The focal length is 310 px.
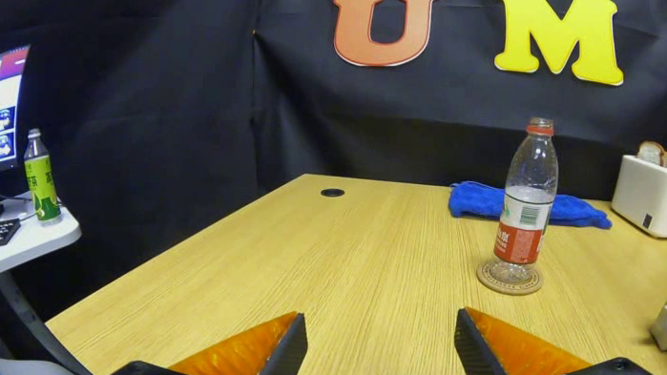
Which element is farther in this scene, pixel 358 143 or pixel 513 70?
pixel 358 143

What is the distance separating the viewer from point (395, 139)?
73.5 cm

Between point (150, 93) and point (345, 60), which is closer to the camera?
point (150, 93)

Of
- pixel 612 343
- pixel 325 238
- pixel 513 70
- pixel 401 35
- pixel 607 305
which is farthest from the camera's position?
pixel 401 35

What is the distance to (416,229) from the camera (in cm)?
48.0

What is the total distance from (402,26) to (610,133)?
611 mm

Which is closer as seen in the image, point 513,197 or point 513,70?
point 513,197

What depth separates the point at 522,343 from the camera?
91 mm

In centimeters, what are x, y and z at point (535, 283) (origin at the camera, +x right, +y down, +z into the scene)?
(23.9, 13.3, 29.1)

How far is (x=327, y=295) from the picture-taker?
316mm

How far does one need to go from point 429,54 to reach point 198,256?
0.69 metres

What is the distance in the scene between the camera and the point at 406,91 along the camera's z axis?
69.5 centimetres

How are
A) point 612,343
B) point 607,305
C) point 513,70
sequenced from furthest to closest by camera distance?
1. point 513,70
2. point 607,305
3. point 612,343

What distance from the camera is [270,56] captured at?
0.80m

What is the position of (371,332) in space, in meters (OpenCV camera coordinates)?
(0.031, 0.153, 0.254)

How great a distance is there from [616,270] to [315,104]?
78.5 cm

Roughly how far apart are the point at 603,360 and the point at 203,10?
1058mm

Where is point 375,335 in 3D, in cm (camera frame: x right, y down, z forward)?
(3.4, 15.5, 25.0)

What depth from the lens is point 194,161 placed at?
735mm

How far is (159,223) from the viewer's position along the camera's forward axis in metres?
0.69

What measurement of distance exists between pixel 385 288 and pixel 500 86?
1.925ft

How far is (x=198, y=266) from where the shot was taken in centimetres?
36.9

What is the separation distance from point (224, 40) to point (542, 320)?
36.71 inches
